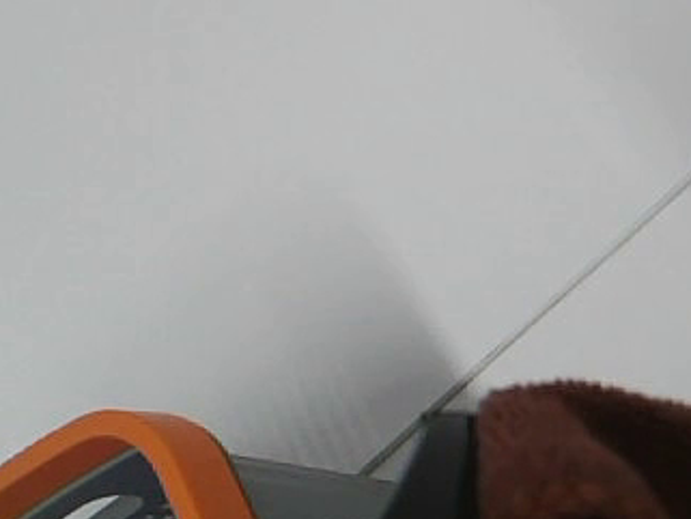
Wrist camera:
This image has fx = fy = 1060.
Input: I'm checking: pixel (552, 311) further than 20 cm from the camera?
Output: Yes
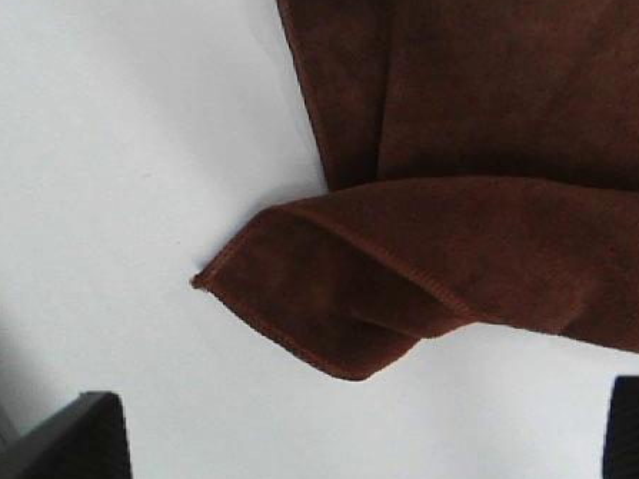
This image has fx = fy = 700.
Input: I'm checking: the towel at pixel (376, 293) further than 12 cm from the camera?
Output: Yes
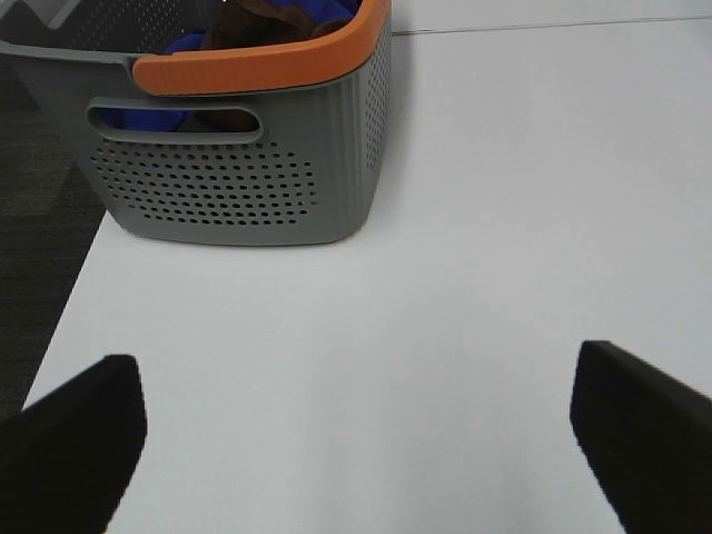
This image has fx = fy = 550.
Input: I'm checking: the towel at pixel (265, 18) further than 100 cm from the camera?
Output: No
